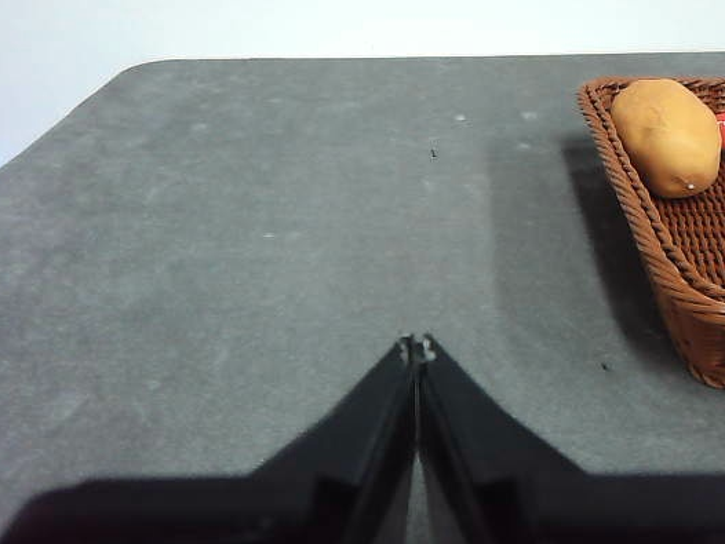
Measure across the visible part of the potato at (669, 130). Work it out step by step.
Actual size ~ 8.3 cm
Endpoints: (644, 80), (699, 191)
Size in pixels = sqrt((699 - 644)**2 + (191 - 80)**2) = 124 px
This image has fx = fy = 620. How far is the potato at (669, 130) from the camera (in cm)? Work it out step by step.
Depth = focal length * actual size / size in pixels = 620 * 8.3 / 124 = 41.5 cm
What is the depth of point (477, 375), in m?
0.295
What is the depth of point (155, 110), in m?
0.587
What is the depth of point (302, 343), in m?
0.312
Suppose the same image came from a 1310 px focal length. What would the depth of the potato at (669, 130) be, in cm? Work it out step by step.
Depth = focal length * actual size / size in pixels = 1310 * 8.3 / 124 = 87.7 cm
